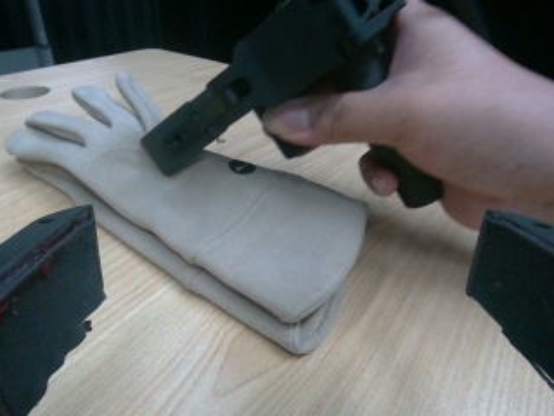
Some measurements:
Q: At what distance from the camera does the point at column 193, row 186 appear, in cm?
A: 19.5 centimetres
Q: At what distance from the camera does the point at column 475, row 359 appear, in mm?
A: 158 millimetres
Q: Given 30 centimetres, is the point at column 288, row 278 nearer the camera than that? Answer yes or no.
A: Yes
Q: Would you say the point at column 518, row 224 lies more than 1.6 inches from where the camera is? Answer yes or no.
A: Yes
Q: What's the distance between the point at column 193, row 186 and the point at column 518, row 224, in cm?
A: 14.7 centimetres
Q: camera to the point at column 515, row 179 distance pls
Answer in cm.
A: 14.9 centimetres
